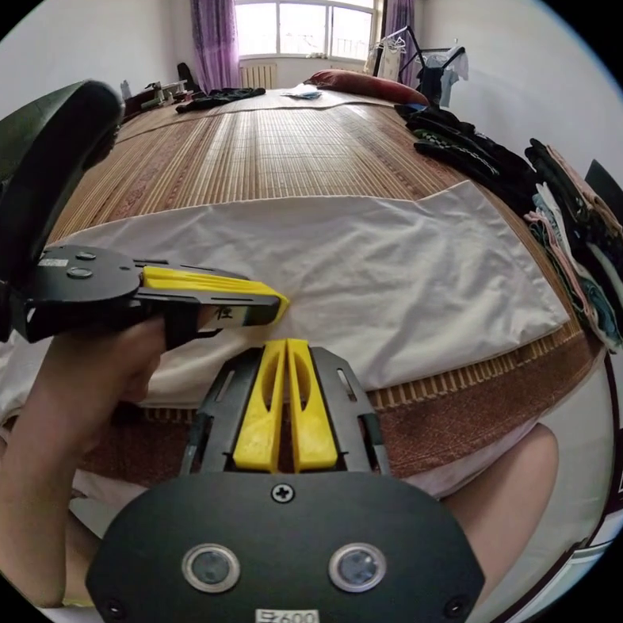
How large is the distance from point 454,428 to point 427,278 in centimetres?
30.4

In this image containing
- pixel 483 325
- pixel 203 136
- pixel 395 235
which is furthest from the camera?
pixel 203 136

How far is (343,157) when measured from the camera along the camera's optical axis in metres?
0.81

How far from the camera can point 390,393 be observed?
0.34m

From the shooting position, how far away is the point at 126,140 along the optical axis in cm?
105.4

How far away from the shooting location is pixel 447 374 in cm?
35.8

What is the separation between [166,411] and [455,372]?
50.4cm

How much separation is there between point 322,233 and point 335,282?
0.15 metres

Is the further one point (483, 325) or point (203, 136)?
point (203, 136)

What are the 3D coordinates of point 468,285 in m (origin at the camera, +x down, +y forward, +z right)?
(-0.060, 0.455, 0.363)

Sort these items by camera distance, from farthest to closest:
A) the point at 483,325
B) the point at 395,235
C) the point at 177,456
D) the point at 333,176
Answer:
the point at 333,176 > the point at 395,235 > the point at 483,325 > the point at 177,456

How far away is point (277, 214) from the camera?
529 mm

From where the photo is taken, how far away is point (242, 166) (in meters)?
0.72

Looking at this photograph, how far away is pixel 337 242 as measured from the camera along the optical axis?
0.50 m

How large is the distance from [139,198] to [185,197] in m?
0.22

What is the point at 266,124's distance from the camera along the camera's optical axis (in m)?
1.02

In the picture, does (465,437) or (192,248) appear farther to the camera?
(192,248)

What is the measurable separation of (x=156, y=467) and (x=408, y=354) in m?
0.45

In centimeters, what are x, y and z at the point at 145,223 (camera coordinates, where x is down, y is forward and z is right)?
(-24.0, 46.4, -43.1)

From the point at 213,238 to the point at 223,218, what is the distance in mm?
70

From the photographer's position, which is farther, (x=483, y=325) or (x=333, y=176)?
(x=333, y=176)

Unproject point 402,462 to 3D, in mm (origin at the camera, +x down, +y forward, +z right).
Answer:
(226, 286, 146)

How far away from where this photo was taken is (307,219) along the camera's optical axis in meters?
0.53
